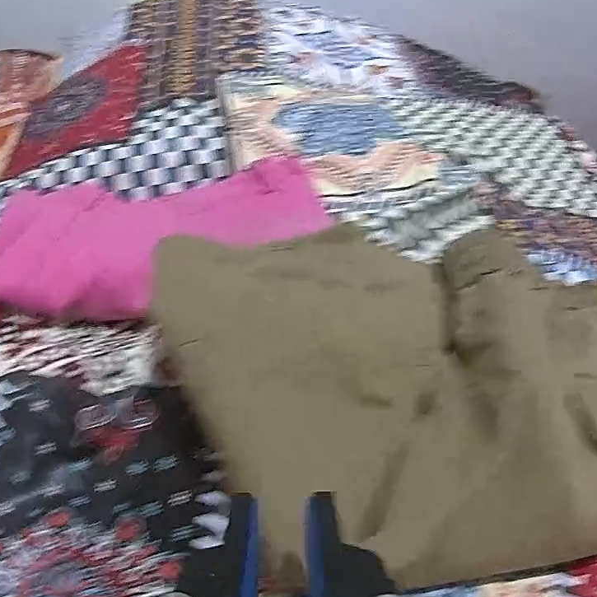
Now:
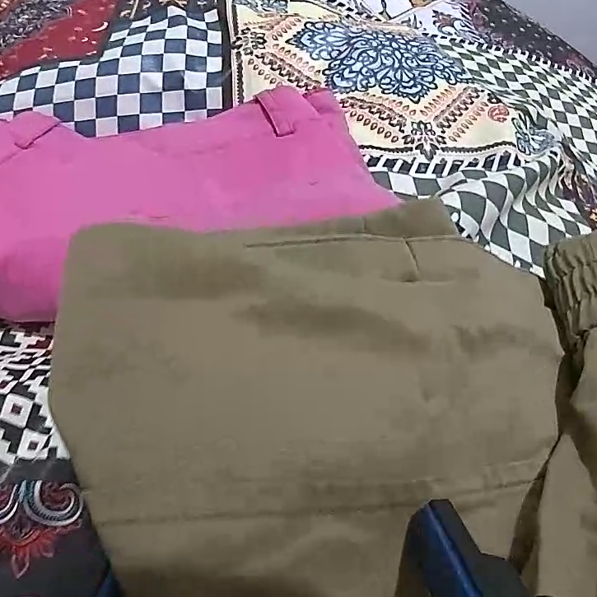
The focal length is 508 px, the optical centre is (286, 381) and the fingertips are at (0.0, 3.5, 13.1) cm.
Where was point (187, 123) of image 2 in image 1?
[200, 189]
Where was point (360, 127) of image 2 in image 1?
[322, 181]
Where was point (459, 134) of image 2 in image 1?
[395, 178]
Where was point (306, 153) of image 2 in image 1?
[283, 204]
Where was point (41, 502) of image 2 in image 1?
[127, 413]
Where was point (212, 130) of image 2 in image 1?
[218, 192]
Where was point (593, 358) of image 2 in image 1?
[463, 304]
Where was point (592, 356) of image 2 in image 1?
[463, 303]
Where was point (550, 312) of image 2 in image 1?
[440, 284]
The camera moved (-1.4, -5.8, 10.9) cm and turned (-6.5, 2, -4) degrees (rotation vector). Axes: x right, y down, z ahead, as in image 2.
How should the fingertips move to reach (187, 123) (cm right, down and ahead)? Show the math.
Match in image 1: (200, 189)
Lens distortion: too large to triangulate
Depth by eye ≈ 28.3 cm
Right of the camera ≈ -6.2 cm
Down from the camera ≈ -16.1 cm
Offset = (right, down, depth) - fingertips = (-6.2, -16.1, 28.3) - (0.0, 3.5, 13.1) = (-6.2, -19.6, 15.2) cm
Between the fingers? no
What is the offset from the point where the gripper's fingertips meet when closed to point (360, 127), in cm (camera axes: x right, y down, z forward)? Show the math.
Match in image 1: (322, 181)
Lens distortion: too large to triangulate
Depth by eye ≈ 27.5 cm
Right of the camera ≈ 4.4 cm
Down from the camera ≈ -15.2 cm
Offset = (right, down, depth) - fingertips = (4.4, -15.2, 27.5) - (0.0, 3.5, 13.1) = (4.4, -18.7, 14.4) cm
Between the fingers? no
